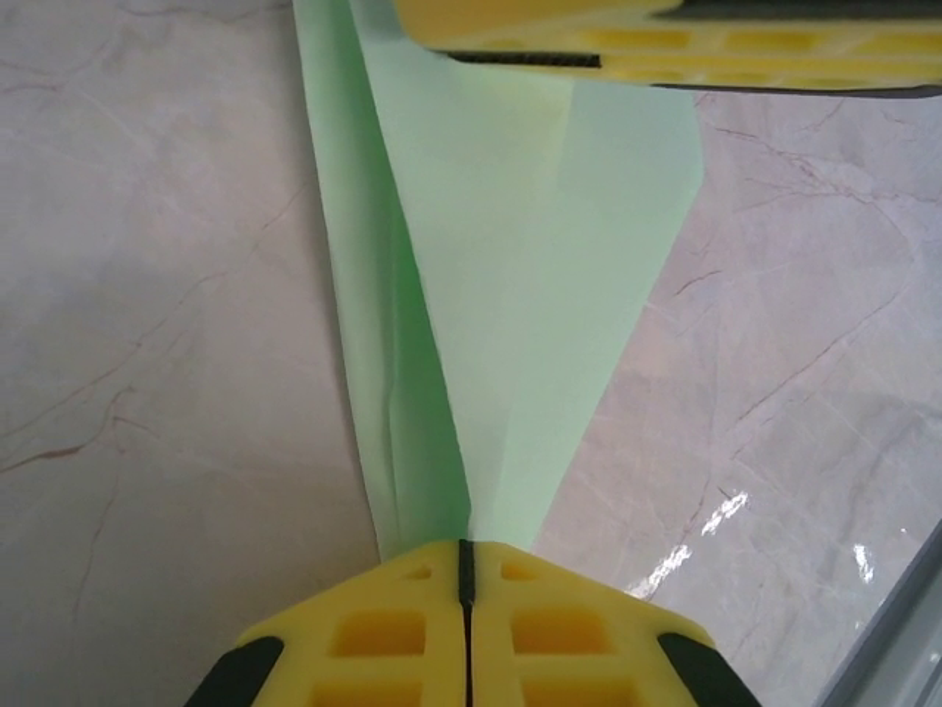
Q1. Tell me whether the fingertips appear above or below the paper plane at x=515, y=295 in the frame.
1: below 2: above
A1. 1

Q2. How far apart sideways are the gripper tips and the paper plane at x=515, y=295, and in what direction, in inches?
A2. right by 0.4 inches

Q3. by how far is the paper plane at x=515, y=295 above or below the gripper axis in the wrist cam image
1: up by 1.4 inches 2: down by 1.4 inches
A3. 1

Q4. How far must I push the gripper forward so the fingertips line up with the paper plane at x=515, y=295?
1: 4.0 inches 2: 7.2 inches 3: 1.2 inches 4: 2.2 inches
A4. 3

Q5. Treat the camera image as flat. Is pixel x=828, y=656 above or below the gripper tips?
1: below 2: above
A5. 1

